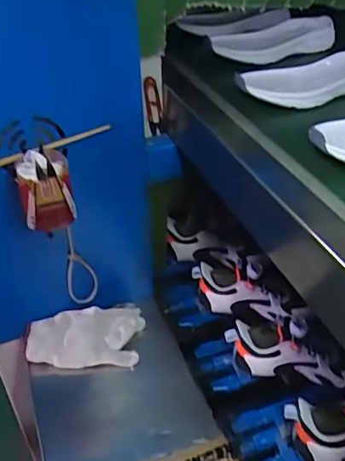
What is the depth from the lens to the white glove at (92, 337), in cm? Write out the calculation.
Edges: (27, 333), (144, 329)
Physical size across the view ≈ 18.7 cm
Apparent size = √((144 - 27)² + (333 - 329)²) = 117 px
Focal length ≈ 480 px
Depth = focal length · physical size / apparent size = 480 · 18.7 / 117 = 76.7 cm
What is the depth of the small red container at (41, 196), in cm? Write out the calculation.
Edges: (33, 149), (50, 233)
Physical size across the view ≈ 11.0 cm
Apparent size = √((50 - 33)² + (233 - 149)²) = 86 px
Depth = focal length · physical size / apparent size = 480 · 11.0 / 86 = 61.4 cm
